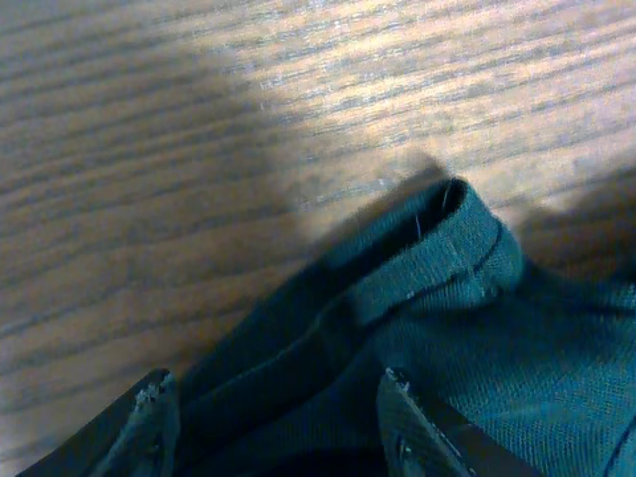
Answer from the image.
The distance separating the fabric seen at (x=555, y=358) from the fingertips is 6.4 cm.
